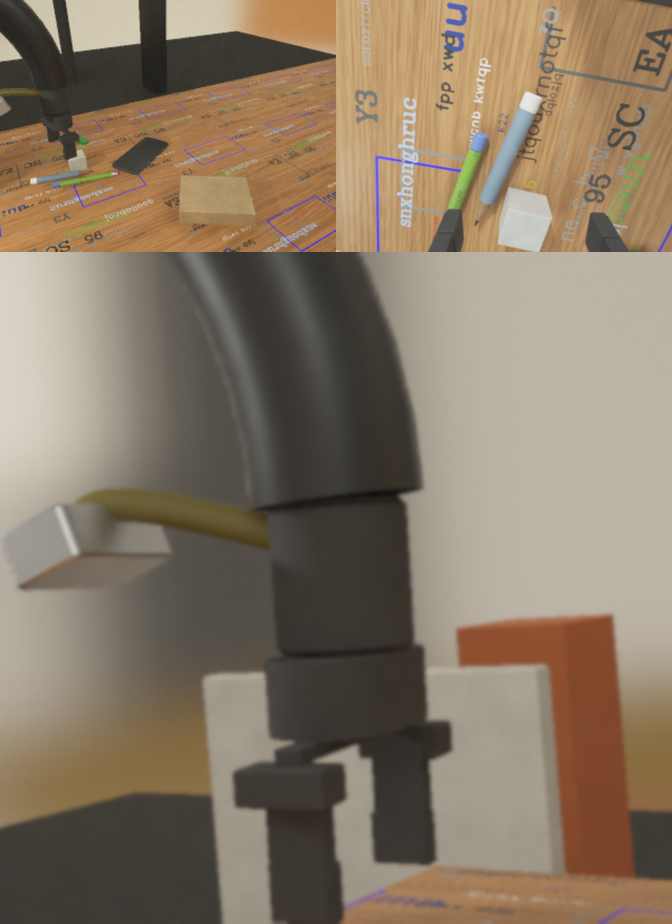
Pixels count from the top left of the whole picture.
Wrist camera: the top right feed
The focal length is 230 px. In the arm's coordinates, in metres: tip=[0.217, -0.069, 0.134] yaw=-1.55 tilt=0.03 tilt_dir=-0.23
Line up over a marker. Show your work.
Marker: at (508, 151)
Spot straight below the gripper: (520, 179)
Gap right in the image ≈ -0.010 m
Gap up in the image ≈ 0.032 m
Image right, in the arm's axes = (cos(yaw), sin(yaw)) = (cos(-1.55), sin(-1.55)) = (0.021, -1.000)
Image up, in the arm's axes = (-sin(yaw), cos(yaw)) = (1.000, 0.021)
Move = gap right × image right + gap up × image up = -0.010 × (0.021, -1.000) + 0.032 × (1.000, 0.021) = (0.032, 0.011) m
Target = tip + move = (0.217, -0.069) + (0.032, 0.011) = (0.249, -0.058) m
Length of the move = √(0.032² + 0.011²) = 0.034 m
Lined up before the move (within 0.02 m)? 0.034 ≥ 0.02, so no
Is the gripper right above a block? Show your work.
Block: at (524, 220)
Spot straight below the gripper: (520, 179)
Gap right in the image ≈ 0.003 m
Gap up in the image ≈ -0.018 m
Image right, in the arm's axes = (cos(yaw), sin(yaw)) = (cos(-1.55), sin(-1.55)) = (0.021, -1.000)
Image up, in the arm's axes = (-sin(yaw), cos(yaw)) = (1.000, 0.021)
Move = gap right × image right + gap up × image up = 0.003 × (0.021, -1.000) + (-0.018) × (1.000, 0.021) = (-0.018, -0.003) m
Target = tip + move = (0.217, -0.069) + (-0.018, -0.003) = (0.199, -0.072) m
Length of the move = √((-0.018)² + (-0.003)²) = 0.018 m
Lined up (within 0.02 m)? 0.018 < 0.02, so yes
